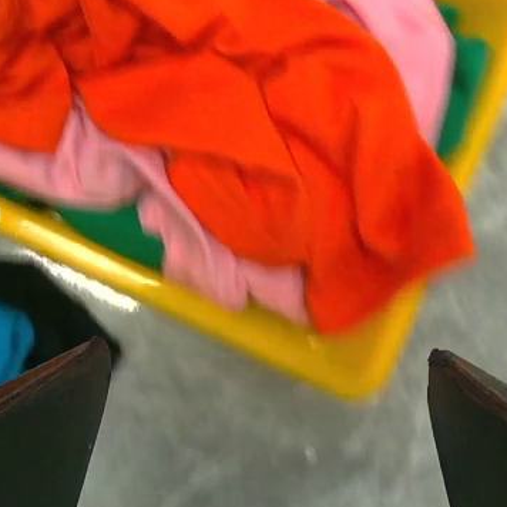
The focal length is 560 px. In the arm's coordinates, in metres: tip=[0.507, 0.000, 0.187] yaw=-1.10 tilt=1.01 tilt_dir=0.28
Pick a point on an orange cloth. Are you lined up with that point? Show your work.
Orange cloth: pixel (191, 50)
Spot straight below the gripper: (195, 354)
Offset right in the picture ≈ -0.013 m
Offset up in the picture ≈ 0.140 m
Picture right, in the arm's axes = (cos(yaw), sin(yaw)) = (cos(-1.10), sin(-1.10)) = (0.454, -0.891)
Picture up, in the arm's axes = (-sin(yaw), cos(yaw)) = (0.891, 0.454)
Move = offset right * picture right + offset up * picture up = -0.013 * (0.454, -0.891) + 0.140 * (0.891, 0.454) = (0.119, 0.075) m
Goal = tip + move = (0.507, 0.000) + (0.119, 0.075) = (0.626, 0.075) m
Distance to move = sqrt(0.119^2 + 0.075^2) = 0.141 m
Lined up (within 0.02 m)? 0.141 >= 0.02, so no
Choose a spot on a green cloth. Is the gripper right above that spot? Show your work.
Green cloth: pixel (472, 53)
Spot straight below the gripper: (195, 354)
Offset right in the picture ≈ 0.133 m
Offset up in the picture ≈ 0.159 m
Picture right, in the arm's axes = (cos(yaw), sin(yaw)) = (cos(-1.10), sin(-1.10)) = (0.454, -0.891)
Picture up, in the arm's axes = (-sin(yaw), cos(yaw)) = (0.891, 0.454)
Move = offset right * picture right + offset up * picture up = 0.133 * (0.454, -0.891) + 0.159 * (0.891, 0.454) = (0.202, -0.046) m
Goal = tip + move = (0.507, 0.000) + (0.202, -0.046) = (0.709, -0.046) m
Distance to move = sqrt(0.202^2 + (-0.046)^2) = 0.207 m
Lined up (within 0.02 m)? 0.207 >= 0.02, so no
